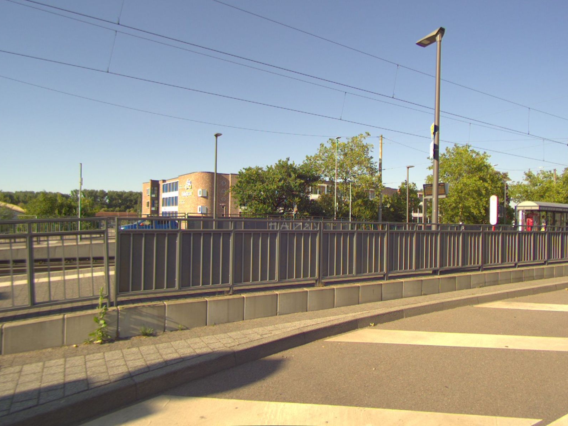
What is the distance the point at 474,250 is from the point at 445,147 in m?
50.4

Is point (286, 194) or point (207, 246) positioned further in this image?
point (286, 194)

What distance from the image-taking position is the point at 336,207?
39.2m

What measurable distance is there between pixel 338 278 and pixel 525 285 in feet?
15.1

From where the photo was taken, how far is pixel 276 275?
195 inches

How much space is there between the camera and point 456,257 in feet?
23.4

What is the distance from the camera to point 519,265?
837 cm

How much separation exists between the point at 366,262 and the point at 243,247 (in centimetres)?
231

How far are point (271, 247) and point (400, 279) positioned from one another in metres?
2.60

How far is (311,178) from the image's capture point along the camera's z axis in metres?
38.7

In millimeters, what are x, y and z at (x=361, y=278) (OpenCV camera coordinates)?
(1301, 1057, 5897)

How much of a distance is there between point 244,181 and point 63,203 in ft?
53.5

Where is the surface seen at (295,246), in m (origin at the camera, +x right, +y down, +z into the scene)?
(0.16, 0.48, 5.11)

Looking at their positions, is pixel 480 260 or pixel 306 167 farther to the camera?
pixel 306 167

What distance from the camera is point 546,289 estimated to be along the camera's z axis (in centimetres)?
775

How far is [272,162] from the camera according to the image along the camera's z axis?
36641mm

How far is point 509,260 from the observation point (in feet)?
27.0

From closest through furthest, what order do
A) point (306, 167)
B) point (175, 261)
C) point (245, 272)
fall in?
point (175, 261)
point (245, 272)
point (306, 167)

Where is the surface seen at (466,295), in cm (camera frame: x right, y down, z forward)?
(333, 145, 642)

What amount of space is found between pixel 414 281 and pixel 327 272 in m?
1.85

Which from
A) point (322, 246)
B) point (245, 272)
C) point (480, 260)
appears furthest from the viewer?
point (480, 260)

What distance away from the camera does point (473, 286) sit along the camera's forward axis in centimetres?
713
